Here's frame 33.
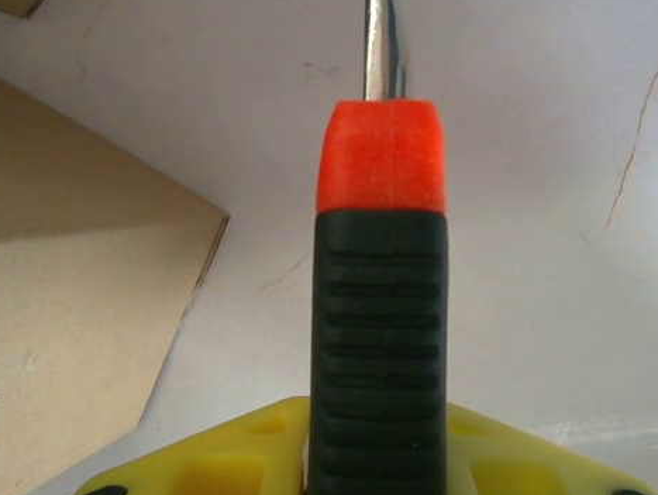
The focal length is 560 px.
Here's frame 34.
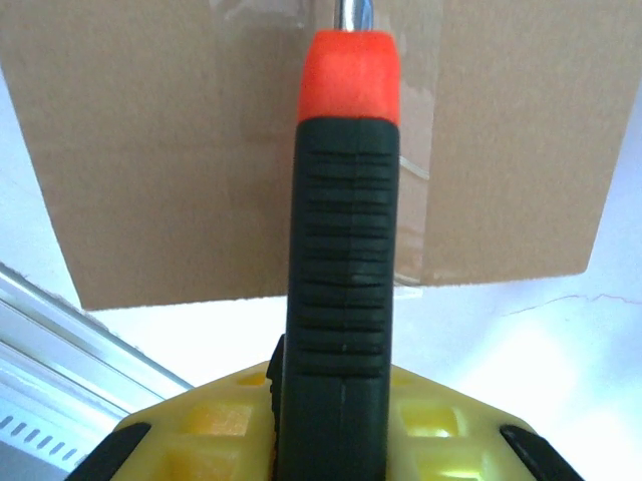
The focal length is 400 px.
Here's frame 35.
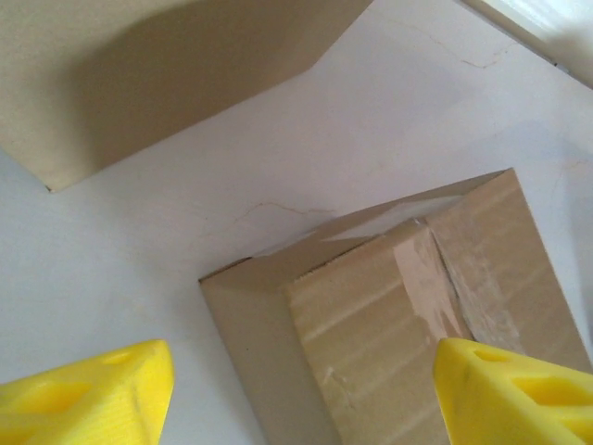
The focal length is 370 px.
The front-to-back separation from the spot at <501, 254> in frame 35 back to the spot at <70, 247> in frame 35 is 8 centimeters.
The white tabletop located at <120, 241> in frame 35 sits 25 centimeters from the camera.
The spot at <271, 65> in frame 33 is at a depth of 25 centimeters.
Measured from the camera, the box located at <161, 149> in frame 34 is 8 centimeters away.
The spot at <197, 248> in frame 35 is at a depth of 27 centimeters.
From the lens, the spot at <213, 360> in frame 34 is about 30 centimeters away.
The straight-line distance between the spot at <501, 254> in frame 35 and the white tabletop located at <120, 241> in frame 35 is 23 centimeters.
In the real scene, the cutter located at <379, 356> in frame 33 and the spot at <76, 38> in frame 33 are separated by 30 centimeters, point to point.
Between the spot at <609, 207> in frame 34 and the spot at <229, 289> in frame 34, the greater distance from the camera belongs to the spot at <609, 207> in frame 34.
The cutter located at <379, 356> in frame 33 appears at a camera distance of 6 centimeters.
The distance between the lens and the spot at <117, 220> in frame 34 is 8 centimeters.
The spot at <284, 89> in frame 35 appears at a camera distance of 31 centimeters.
